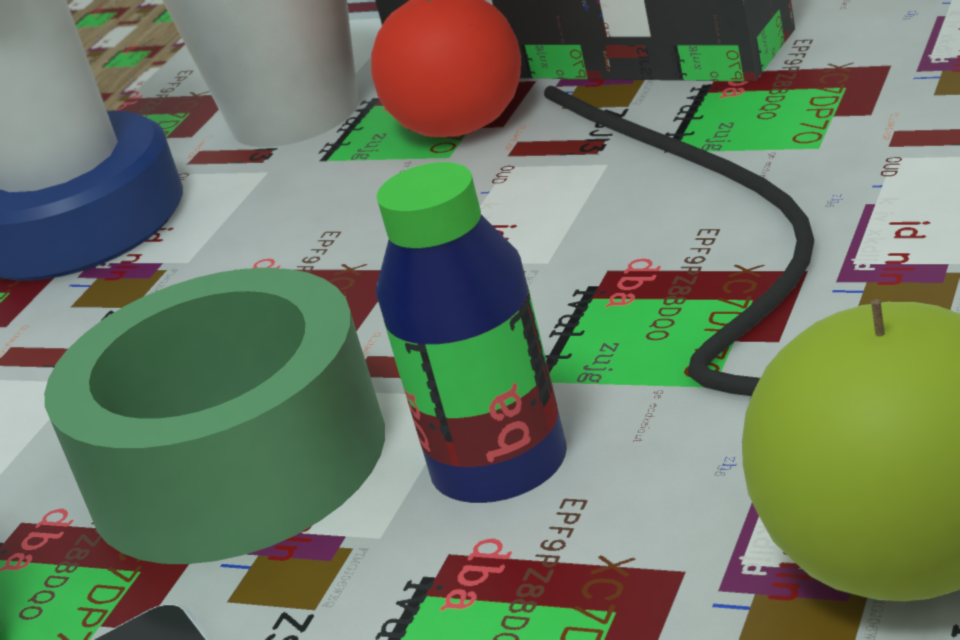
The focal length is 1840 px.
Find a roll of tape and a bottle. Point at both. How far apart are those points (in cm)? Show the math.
Roll of tape: at (230, 449), depth ~ 58.2 cm
Bottle: at (465, 339), depth ~ 56.3 cm
Offset in the image plane ~ 8.2 cm
Depth offset = 58.2 - 56.3 = 1.9 cm
Total distance = sqrt(offset in the image plane**2 + depth offset**2) = sqrt(8.2**2 + 1.9**2) = 8.4 cm
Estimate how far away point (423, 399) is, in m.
0.58
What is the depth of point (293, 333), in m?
0.65
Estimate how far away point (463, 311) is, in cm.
55.8
